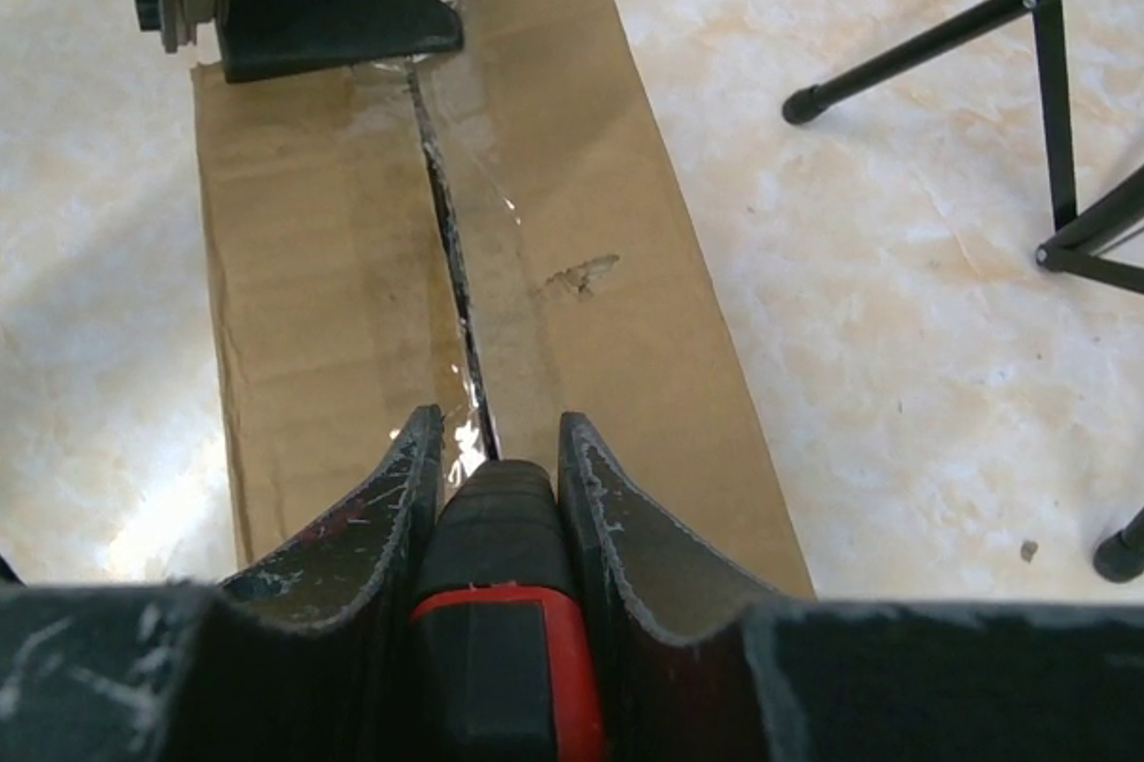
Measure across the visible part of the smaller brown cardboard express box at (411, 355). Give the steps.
Real size ~ 15.1 cm
Edge pixels: (224, 405), (708, 278)
Apparent size = sqrt((708 - 224)**2 + (405 - 278)**2) = 500 px
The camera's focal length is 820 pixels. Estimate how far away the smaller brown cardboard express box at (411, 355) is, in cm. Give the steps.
Depth = focal length * real size / apparent size = 820 * 15.1 / 500 = 24.8 cm
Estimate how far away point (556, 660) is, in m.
0.07
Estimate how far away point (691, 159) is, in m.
0.46
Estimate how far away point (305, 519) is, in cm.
23.1
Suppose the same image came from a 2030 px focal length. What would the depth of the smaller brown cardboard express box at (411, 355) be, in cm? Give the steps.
Depth = focal length * real size / apparent size = 2030 * 15.1 / 500 = 61.3 cm
